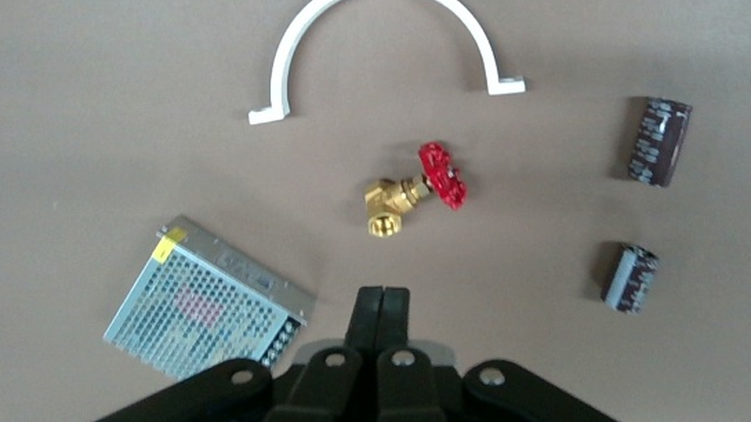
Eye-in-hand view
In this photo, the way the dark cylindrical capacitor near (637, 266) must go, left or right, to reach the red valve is left.
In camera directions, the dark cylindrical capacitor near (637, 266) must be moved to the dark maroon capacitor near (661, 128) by 0.009m to the right, 0.103m up and 0.020m back.
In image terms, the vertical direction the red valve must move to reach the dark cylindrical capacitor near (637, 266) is down.
